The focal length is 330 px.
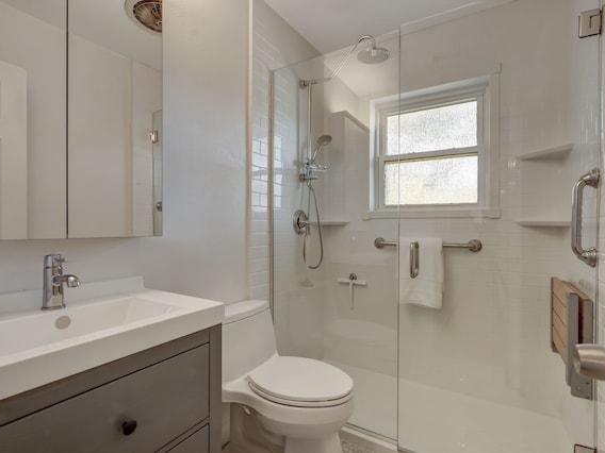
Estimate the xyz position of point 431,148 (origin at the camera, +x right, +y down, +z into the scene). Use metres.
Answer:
(0.89, -0.54, 2.28)

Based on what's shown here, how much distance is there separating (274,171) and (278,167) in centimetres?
5

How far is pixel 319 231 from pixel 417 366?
1.14m

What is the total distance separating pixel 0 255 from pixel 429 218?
2.14 metres

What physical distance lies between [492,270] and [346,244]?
3.02ft

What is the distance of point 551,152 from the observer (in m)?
1.79

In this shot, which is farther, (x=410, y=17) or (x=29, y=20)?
(x=410, y=17)

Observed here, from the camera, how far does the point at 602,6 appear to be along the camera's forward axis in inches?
43.1

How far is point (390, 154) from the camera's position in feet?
7.48

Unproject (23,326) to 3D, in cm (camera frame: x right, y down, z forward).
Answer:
(-76, 28, 93)

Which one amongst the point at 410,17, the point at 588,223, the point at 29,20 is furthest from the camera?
the point at 410,17

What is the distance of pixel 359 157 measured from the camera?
2.26m

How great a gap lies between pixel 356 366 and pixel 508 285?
3.55ft

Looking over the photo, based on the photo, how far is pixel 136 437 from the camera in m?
0.84

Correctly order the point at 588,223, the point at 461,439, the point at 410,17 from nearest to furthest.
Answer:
the point at 588,223 → the point at 461,439 → the point at 410,17

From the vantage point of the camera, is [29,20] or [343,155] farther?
[343,155]

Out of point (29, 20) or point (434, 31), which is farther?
point (434, 31)

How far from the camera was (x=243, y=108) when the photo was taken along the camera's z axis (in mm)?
1884

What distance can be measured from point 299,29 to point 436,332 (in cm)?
224

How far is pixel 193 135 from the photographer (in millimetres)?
1568

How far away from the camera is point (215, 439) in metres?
1.08

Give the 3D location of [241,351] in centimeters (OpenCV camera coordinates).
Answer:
(-28, 58, 156)

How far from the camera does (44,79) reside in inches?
41.1
